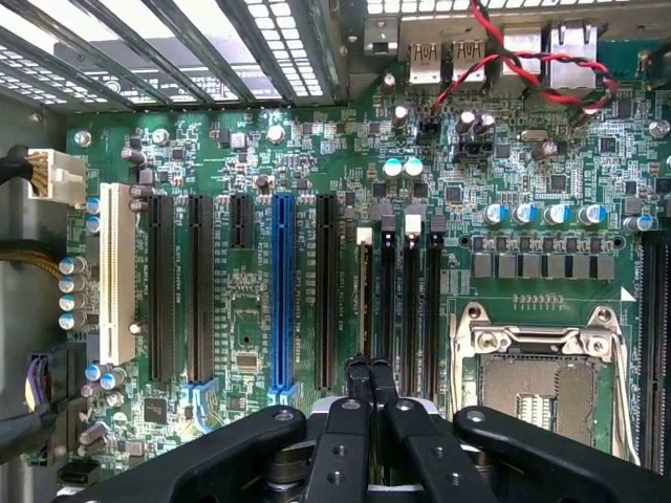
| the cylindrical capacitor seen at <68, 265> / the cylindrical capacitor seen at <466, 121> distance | 8 inches |
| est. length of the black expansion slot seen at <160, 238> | 3 inches |
